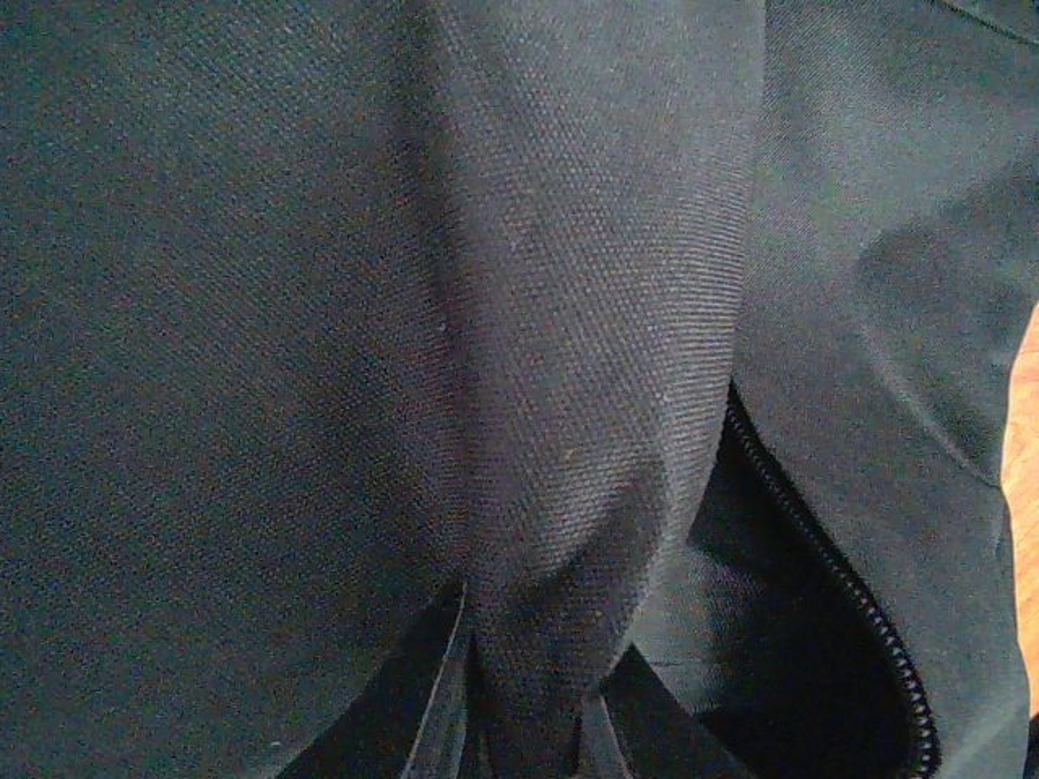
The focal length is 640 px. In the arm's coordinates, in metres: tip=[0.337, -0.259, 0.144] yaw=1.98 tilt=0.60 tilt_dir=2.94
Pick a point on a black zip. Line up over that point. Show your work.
Black zip: at (755, 455)
Going straight down, the gripper lands at: (518, 621)
Gap right in the image ≈ 0.065 m
Gap up in the image ≈ 0.023 m
Image right, in the arm's axes = (cos(yaw), sin(yaw)) = (cos(1.98), sin(1.98)) = (-0.398, 0.917)
Image up, in the arm's axes = (-sin(yaw), cos(yaw)) = (-0.917, -0.398)
Move = gap right · image right + gap up · image up = 0.065 · (-0.398, 0.917) + 0.023 · (-0.917, -0.398) = (-0.047, 0.050) m
Target = tip + move = (0.337, -0.259) + (-0.047, 0.050) = (0.290, -0.209) m
Distance to move = √((-0.047)² + 0.050²) = 0.069 m
Lined up before moving (within 0.02 m)? 0.069 ≥ 0.02, so no
